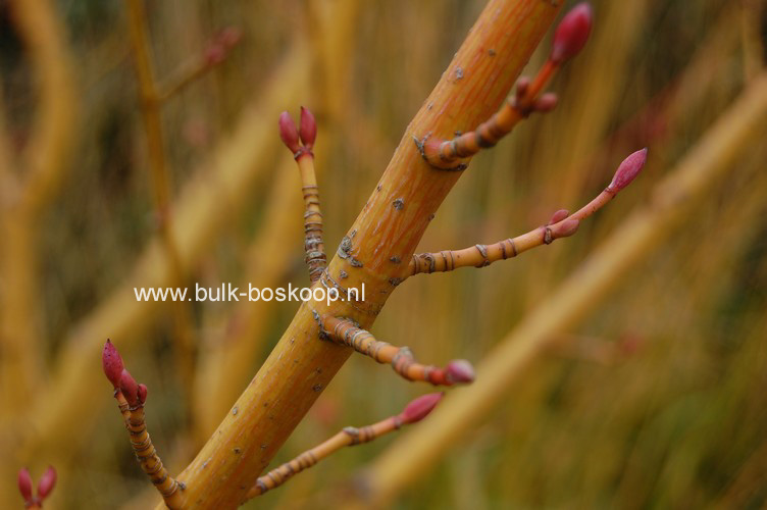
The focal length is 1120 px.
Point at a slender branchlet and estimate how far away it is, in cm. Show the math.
Pixel: (531, 237)
Edges: (409, 273), (644, 165)
Size in pixels = sqrt((644 - 409)^2 + (273 - 165)^2) = 259 px
Actual size ≈ 5.0 cm
Distance = focal length * actual size / size in pixels = 1120 * 5.0 / 259 = 21.6 cm
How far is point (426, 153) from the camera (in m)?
0.215
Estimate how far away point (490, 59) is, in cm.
21.1
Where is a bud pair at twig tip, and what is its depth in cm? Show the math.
Pixel: (121, 375)
Edges: (104, 344), (141, 404)
Size in pixels = sqrt((141 - 104)^2 + (404 - 344)^2) = 70 px
Actual size ≈ 1.3 cm
Distance = focal length * actual size / size in pixels = 1120 * 1.3 / 70 = 20.8 cm
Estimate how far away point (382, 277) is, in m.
0.224
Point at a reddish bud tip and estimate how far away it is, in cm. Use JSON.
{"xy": [111, 363], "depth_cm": 20.4}
